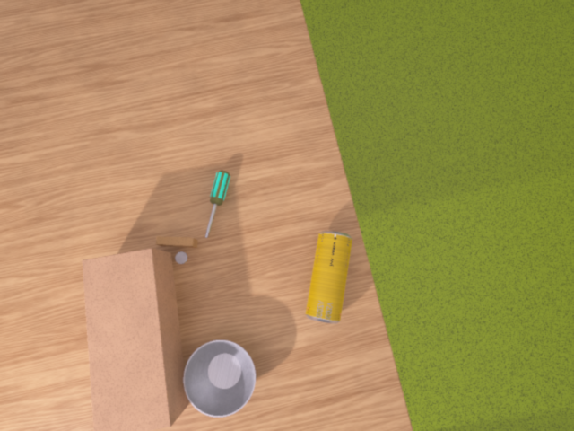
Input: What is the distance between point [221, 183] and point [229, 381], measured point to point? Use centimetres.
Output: 31
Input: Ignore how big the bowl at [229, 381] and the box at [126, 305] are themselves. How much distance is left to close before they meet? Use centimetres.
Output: 1
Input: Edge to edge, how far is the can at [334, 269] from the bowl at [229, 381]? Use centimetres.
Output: 10
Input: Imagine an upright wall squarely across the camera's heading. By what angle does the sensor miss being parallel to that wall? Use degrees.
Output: 79
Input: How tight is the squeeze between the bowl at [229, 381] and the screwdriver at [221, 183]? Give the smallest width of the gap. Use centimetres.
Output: 16
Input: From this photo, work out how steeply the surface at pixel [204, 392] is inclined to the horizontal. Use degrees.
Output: 54
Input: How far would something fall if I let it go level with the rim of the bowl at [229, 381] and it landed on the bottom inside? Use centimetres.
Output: 4
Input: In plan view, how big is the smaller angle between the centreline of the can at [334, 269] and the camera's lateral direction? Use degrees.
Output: 80
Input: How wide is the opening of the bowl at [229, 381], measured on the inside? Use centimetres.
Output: 10
